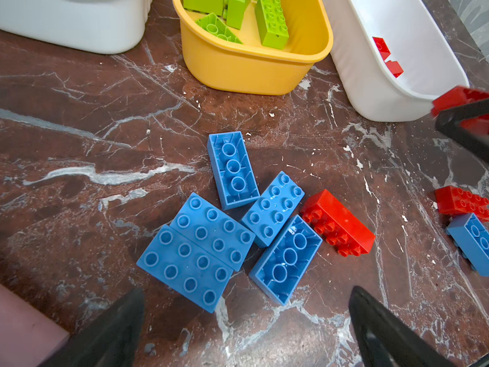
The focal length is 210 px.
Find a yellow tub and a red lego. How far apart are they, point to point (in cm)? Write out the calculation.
Yellow tub: pixel (248, 68), depth ≈ 20.1 cm
Red lego: pixel (333, 222), depth ≈ 19.1 cm
Gap in the image plane ≈ 15.9 cm
Depth gap = 20.1 - 19.1 = 1.0 cm
Straight-line distance = sqrt(gap in the image plane^2 + depth gap^2) = sqrt(15.9^2 + 1.0^2) = 15.9 cm
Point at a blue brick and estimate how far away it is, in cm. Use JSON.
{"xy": [484, 254], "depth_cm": 24.1}
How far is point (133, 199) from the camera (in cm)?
17.4
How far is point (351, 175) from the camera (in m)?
0.25
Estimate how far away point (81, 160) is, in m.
0.17
